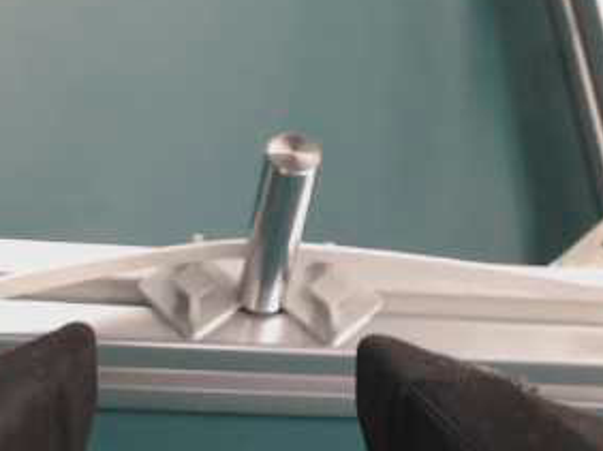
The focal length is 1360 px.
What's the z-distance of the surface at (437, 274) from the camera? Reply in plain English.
Somewhere near 349mm.
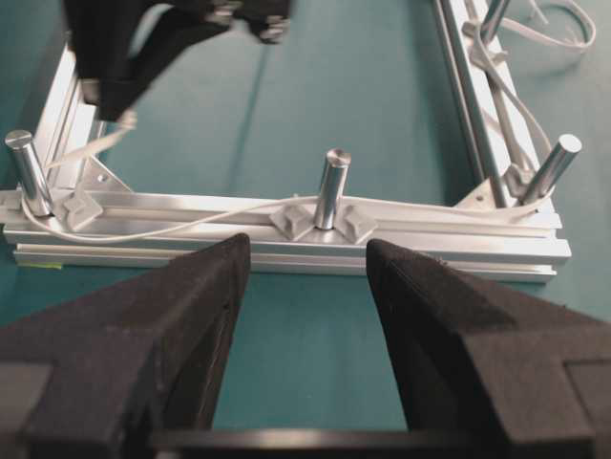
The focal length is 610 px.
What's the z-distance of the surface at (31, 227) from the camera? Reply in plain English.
Somewhere near 313mm.
